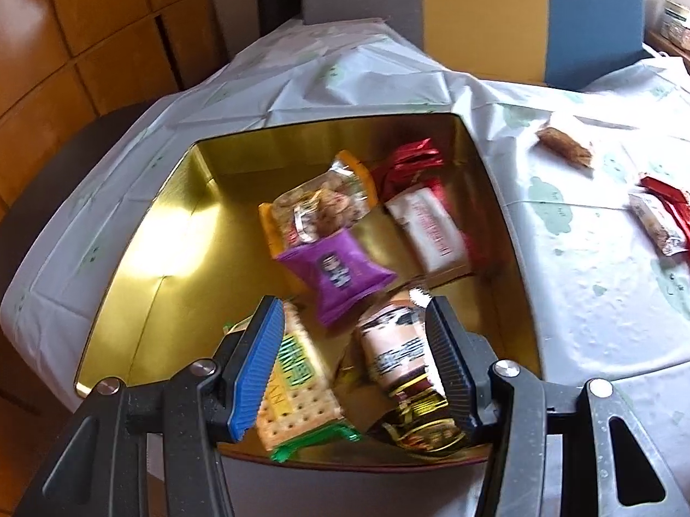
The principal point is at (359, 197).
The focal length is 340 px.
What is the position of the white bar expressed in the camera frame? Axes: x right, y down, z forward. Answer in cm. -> (5.3, 1.2, 23.1)
